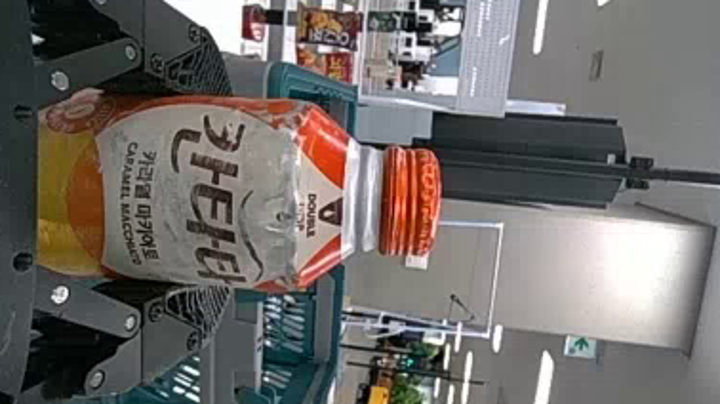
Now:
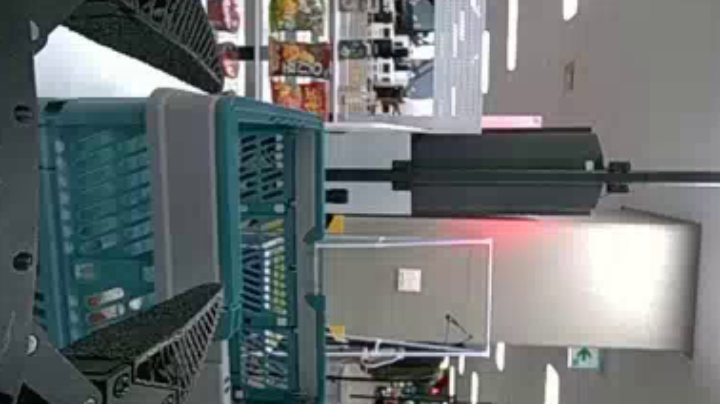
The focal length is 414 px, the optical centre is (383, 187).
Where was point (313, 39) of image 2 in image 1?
[341, 7]
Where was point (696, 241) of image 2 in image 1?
[709, 243]
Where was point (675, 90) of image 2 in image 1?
[706, 88]
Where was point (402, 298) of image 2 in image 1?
[409, 274]
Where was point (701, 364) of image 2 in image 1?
[700, 365]
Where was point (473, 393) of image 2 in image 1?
[466, 371]
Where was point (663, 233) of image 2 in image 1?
[676, 232]
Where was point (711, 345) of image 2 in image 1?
[711, 347]
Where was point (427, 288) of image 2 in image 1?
[434, 267]
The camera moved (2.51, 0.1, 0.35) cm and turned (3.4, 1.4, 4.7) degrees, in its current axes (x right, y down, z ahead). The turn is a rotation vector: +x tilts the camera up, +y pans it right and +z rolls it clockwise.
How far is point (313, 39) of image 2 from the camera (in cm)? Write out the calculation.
Match in image 1: (341, 7)
Lens distortion: small
Without the rotation = (341, 7) rotated by (-3.4, -1.4, -4.7) degrees = (319, 39)
Disparity in x = 319 - 313 = 6 px, too small to triangulate
Depth by eye ≈ 158.5 cm
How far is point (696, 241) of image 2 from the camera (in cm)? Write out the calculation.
Match in image 1: (709, 243)
Lens distortion: small
Without the rotation = (709, 243) rotated by (-3.4, -1.4, -4.7) degrees = (700, 241)
Disparity in x = 700 - 696 = 4 px, too small to triangulate
Depth by eye ≈ 217.6 cm
